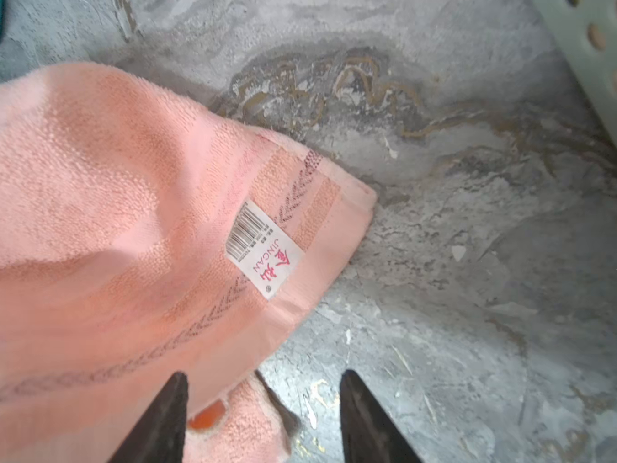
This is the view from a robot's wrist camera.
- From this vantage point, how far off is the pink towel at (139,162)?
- ~14.8 cm.
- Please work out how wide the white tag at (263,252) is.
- ~3.7 cm.
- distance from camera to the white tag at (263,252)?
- ~15.4 cm.
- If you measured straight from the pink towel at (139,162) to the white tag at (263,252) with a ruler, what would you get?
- ~7.3 cm.
